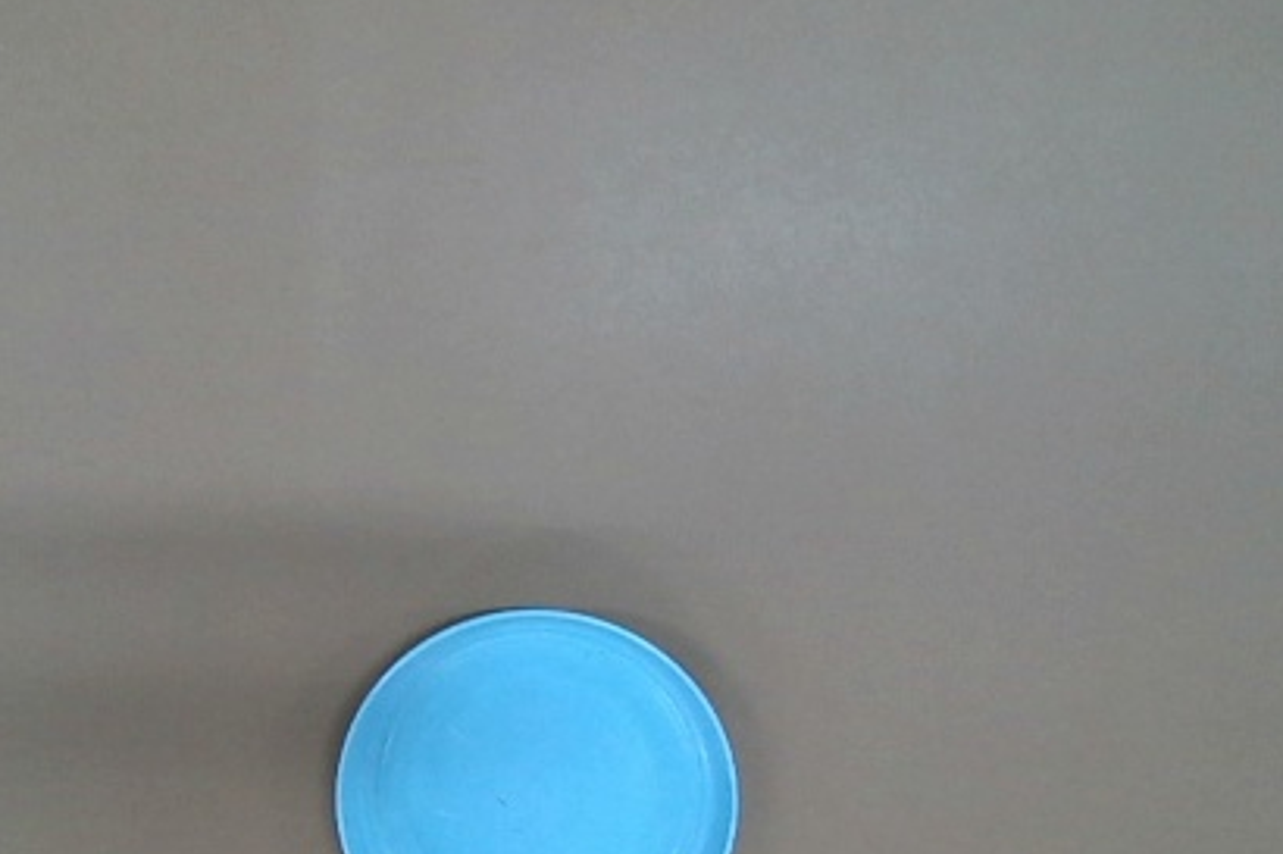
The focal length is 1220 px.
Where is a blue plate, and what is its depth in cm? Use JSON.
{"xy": [539, 774], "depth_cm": 61.3}
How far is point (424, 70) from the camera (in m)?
0.566
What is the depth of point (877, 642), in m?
0.600
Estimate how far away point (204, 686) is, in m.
0.617
